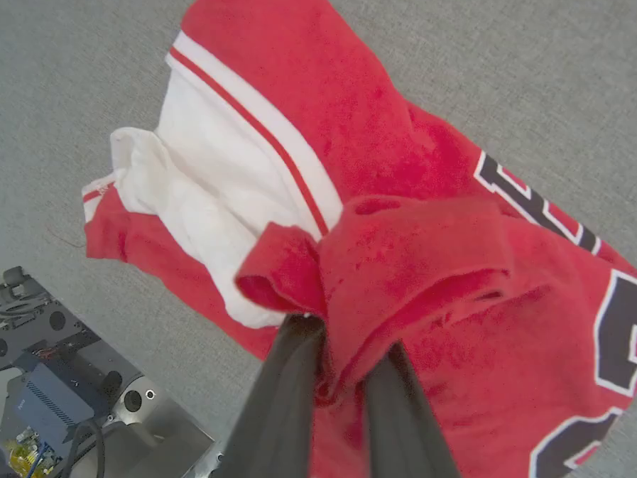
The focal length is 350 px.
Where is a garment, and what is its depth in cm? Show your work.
Pixel: (303, 199)
Opposite edges: (163, 104), (585, 458)
Size in pixels = sqrt((585 - 163)**2 + (458 - 104)**2) = 551 px
Real size ~ 23.6 cm
Distance from the camera = focal length * real size / size in pixels = 350 * 23.6 / 551 = 15.0 cm
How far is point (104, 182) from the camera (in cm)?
18.7
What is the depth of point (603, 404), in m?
0.13
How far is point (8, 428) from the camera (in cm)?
50.1
